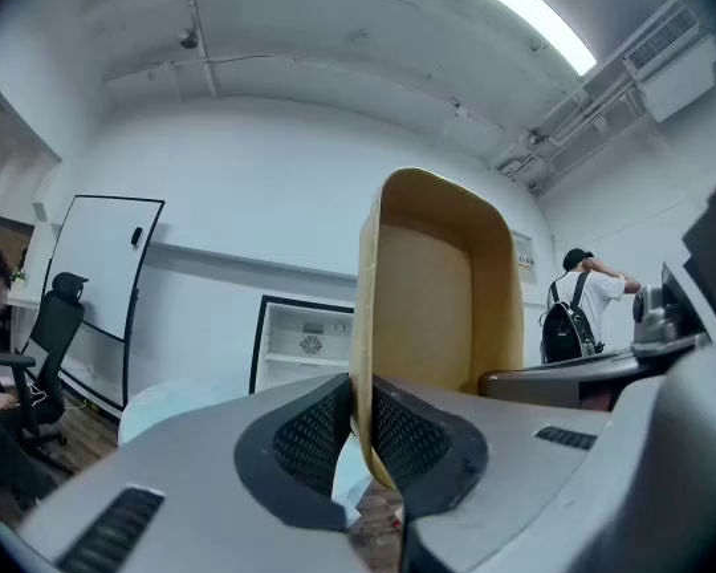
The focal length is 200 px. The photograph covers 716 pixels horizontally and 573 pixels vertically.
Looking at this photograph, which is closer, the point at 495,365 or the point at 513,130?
the point at 495,365

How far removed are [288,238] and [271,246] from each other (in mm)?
123

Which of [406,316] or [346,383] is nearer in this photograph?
[346,383]

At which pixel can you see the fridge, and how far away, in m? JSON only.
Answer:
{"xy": [306, 345], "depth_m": 0.877}

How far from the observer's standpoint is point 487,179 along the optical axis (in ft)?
5.84

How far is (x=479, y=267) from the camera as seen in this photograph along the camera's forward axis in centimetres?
14.5

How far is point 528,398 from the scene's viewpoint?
0.342 feet

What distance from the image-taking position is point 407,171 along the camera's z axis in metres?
0.12

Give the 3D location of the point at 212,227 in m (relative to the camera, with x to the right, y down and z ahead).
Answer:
(-0.982, -0.385, 1.145)

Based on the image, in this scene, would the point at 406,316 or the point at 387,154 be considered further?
the point at 387,154

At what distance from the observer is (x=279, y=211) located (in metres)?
1.26

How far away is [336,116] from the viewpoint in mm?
1519

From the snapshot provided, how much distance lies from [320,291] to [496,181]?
2250 mm

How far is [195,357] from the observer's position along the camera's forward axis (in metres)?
1.08

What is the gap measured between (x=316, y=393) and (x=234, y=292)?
1.40 meters

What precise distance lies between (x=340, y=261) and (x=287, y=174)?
2.605 ft

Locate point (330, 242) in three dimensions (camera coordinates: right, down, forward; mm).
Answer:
(-182, -296, 1306)

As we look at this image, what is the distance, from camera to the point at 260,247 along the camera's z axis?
3.933 feet
